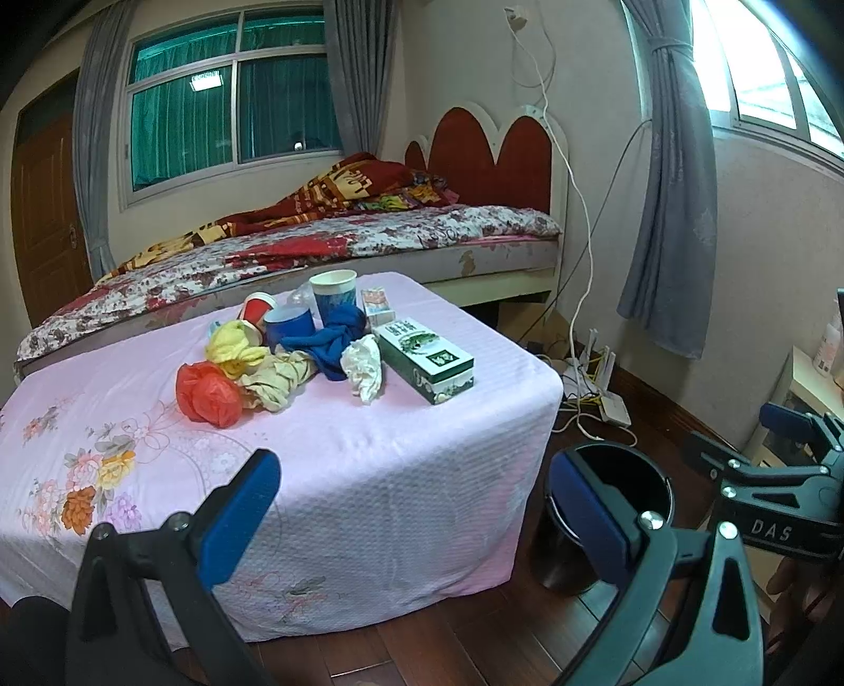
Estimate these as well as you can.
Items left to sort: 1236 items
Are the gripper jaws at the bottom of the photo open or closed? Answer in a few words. They are wide open.
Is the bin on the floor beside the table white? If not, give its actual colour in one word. Black
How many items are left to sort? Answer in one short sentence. There are 1236 items left to sort.
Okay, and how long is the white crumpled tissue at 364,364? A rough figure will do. Around 0.07 m.
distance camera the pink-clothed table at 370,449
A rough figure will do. Around 0.28 m.
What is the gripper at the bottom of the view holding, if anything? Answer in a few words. Nothing, it is empty.
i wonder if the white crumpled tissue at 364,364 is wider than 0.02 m Yep.
